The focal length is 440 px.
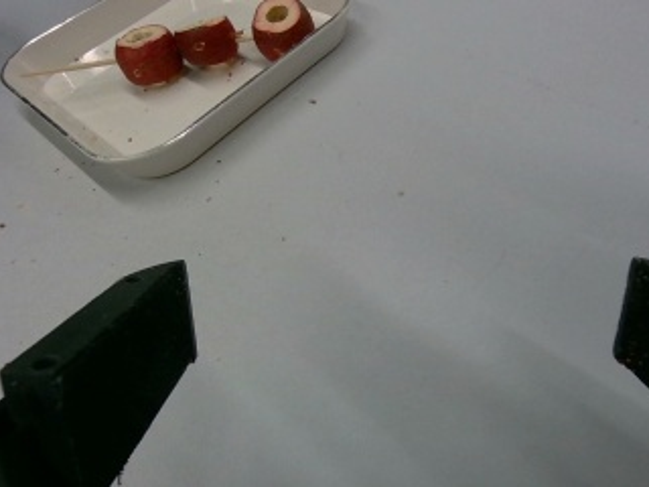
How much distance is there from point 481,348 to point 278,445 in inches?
2.48

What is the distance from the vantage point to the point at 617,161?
14.8 centimetres

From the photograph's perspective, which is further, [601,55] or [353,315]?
[601,55]

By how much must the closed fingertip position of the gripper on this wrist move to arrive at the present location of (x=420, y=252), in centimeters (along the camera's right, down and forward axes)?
(1.4, -0.3, 3.5)

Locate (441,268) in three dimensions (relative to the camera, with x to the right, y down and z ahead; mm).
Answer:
(38, 8, 141)

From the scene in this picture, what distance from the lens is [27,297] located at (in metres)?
0.175

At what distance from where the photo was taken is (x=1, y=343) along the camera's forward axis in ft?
0.542

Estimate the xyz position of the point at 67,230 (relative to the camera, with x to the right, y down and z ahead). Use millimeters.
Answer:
(-106, -5, 192)

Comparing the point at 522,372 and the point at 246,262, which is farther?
the point at 246,262

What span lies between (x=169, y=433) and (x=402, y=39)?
0.197 m

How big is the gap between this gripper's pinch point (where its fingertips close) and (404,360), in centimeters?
3.2

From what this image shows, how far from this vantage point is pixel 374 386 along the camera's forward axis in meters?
0.125

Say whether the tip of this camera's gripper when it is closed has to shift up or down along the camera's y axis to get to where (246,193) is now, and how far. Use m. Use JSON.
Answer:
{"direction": "up", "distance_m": 0.026}

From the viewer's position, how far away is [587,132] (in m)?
0.158

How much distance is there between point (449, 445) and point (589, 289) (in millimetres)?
62

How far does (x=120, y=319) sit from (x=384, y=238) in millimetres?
98

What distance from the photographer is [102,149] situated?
0.214 meters

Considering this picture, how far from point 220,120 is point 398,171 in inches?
3.12

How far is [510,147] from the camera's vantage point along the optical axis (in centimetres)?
16.3

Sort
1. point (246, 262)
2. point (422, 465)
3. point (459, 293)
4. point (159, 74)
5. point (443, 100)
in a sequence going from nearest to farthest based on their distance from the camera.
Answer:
point (422, 465), point (459, 293), point (246, 262), point (443, 100), point (159, 74)

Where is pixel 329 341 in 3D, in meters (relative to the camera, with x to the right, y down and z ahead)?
(0.002, 0.030, 0.136)

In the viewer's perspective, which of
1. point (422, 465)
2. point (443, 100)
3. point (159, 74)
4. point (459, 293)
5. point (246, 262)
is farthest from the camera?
point (159, 74)

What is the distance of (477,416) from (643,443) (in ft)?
0.130

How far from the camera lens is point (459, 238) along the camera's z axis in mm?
146

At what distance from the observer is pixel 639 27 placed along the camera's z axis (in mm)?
184

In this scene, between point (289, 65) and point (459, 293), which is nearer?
point (459, 293)

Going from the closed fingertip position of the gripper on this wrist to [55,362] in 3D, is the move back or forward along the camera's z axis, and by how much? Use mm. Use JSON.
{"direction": "back", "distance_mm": 49}
